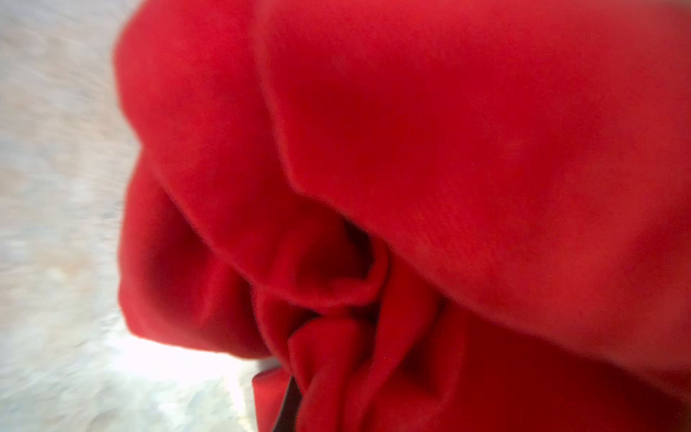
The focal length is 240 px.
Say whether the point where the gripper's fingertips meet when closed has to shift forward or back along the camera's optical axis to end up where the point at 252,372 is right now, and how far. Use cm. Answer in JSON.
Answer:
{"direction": "forward", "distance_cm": 2.5}

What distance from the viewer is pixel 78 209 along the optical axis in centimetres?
8.4

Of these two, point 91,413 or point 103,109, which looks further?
point 91,413

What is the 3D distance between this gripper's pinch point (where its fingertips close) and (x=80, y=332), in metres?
0.099

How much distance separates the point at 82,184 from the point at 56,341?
0.064 metres

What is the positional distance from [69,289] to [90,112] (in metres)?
0.063

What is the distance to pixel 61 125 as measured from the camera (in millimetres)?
76

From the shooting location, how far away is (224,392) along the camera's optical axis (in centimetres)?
12.0

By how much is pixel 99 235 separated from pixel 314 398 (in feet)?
0.300

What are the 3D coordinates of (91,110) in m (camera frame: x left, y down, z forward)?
(0.075, -0.031, 0.077)

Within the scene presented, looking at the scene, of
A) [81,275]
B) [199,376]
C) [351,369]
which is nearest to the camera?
[351,369]

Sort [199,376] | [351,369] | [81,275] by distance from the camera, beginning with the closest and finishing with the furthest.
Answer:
[351,369], [81,275], [199,376]

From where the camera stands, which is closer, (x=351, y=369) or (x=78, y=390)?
(x=351, y=369)

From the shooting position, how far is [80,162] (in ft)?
0.263

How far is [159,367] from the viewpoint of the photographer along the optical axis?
10.9 cm

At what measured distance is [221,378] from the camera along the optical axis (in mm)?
117

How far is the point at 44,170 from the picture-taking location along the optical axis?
0.079 metres

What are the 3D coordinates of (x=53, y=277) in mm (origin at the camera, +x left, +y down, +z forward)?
(102, 21, 89)

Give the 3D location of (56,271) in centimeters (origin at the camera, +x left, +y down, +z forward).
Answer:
(10.0, 2.0, 8.9)

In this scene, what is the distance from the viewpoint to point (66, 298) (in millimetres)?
92

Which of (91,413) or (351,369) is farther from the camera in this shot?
(91,413)

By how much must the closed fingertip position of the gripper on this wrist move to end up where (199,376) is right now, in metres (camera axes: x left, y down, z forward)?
(0.060, 0.021, 0.020)

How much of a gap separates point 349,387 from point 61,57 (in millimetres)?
123

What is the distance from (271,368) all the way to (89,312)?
79 millimetres

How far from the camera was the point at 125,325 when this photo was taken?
0.100m

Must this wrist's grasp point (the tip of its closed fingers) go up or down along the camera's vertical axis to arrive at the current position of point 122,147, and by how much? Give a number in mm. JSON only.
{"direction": "up", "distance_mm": 72}

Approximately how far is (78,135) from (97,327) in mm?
71
